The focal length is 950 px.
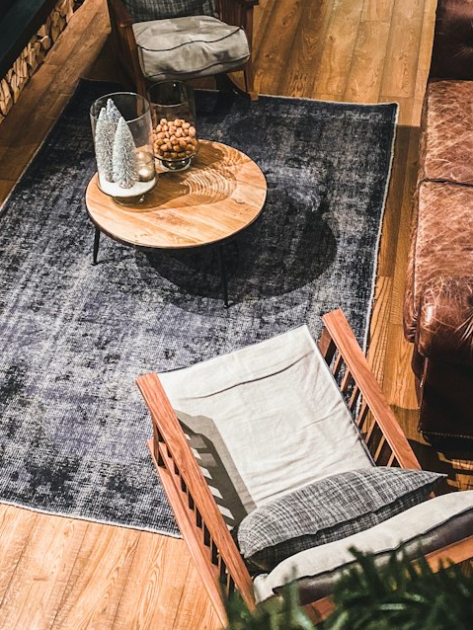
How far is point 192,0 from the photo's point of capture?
457 centimetres

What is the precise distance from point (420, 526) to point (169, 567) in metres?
1.04

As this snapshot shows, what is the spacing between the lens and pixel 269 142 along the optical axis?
442cm

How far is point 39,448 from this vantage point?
318 centimetres

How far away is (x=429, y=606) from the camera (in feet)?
1.86

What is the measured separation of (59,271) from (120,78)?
4.95 feet

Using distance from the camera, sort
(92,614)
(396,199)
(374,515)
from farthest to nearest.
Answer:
(396,199) → (92,614) → (374,515)

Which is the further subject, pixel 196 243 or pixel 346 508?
pixel 196 243

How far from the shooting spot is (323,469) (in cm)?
265

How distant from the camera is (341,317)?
2835mm

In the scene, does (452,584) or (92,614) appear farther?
(92,614)

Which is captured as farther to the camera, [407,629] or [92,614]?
[92,614]

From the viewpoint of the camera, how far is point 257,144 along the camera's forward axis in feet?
14.5

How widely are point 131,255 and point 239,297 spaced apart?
51cm

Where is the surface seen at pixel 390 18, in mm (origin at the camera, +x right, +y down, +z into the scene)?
(891, -1707, 5322)

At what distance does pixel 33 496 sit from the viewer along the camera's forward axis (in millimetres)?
3050

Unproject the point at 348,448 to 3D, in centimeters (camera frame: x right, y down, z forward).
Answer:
(31, 36, 270)

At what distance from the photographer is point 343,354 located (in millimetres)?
2710

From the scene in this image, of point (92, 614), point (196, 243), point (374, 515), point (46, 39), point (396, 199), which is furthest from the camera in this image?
point (46, 39)

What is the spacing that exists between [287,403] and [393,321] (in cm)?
93

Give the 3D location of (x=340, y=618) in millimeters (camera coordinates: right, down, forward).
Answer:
(59, 172, 572)

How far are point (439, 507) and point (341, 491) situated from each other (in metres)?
0.24

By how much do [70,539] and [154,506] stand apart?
0.89 ft
